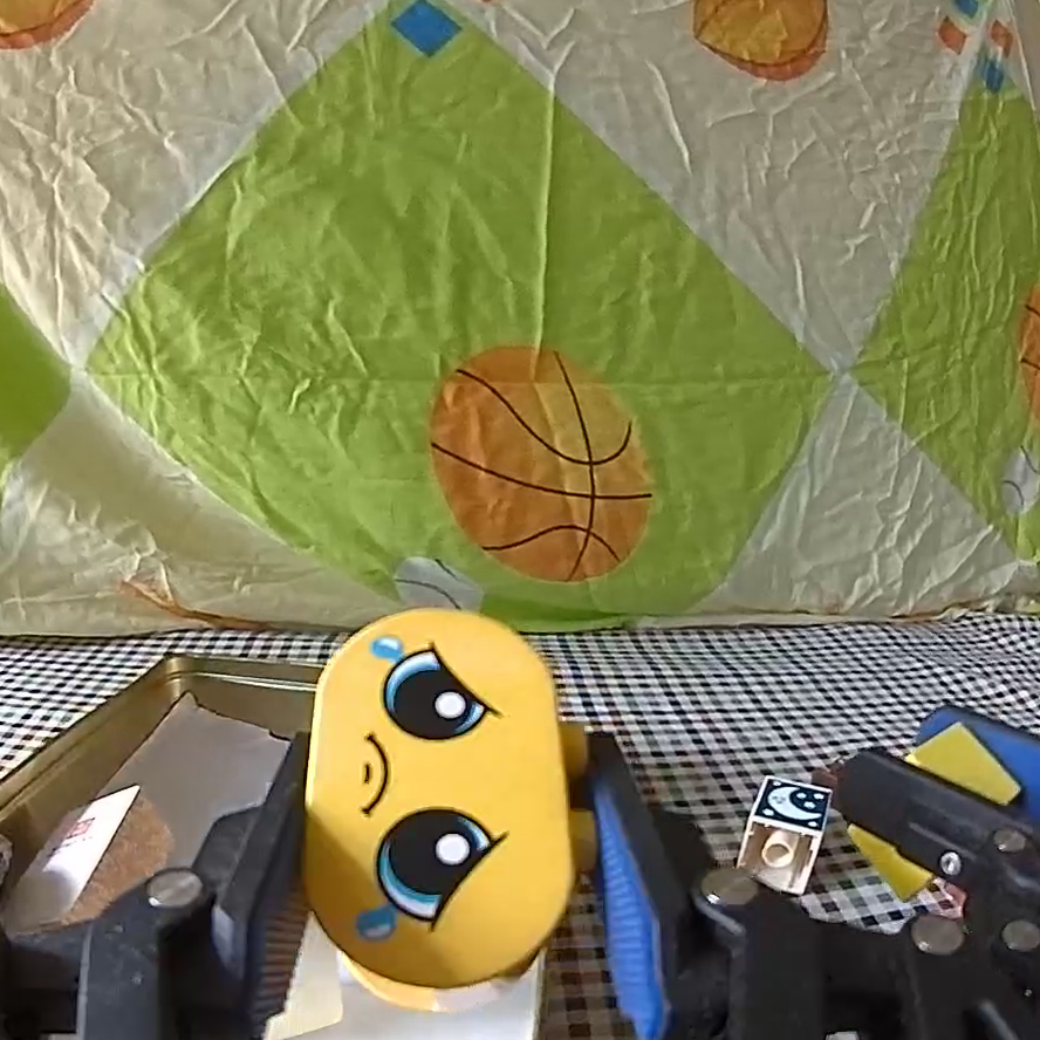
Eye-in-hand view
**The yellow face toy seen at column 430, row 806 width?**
3.8 cm

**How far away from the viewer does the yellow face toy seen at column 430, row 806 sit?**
9.7 cm

